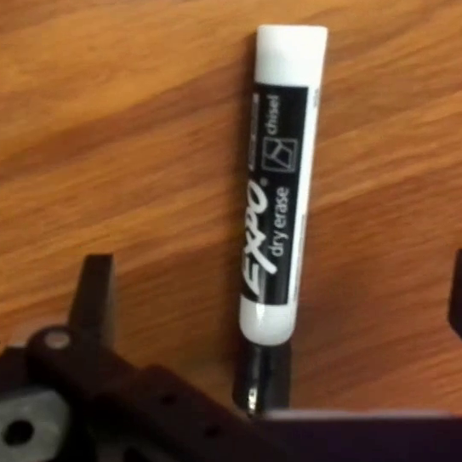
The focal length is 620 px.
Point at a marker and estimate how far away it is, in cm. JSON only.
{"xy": [289, 65], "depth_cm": 16.2}
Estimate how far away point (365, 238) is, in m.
0.20
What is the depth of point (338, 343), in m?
0.21
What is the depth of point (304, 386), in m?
0.21
